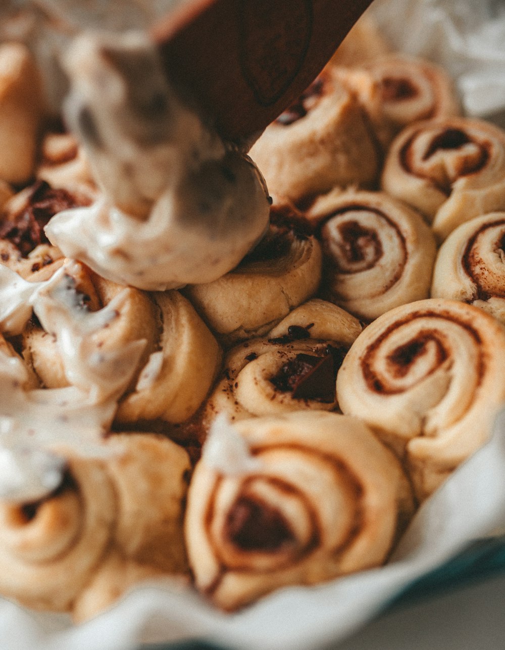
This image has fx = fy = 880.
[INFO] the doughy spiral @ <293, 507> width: 6.5 cm
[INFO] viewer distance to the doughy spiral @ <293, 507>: 24.8 cm
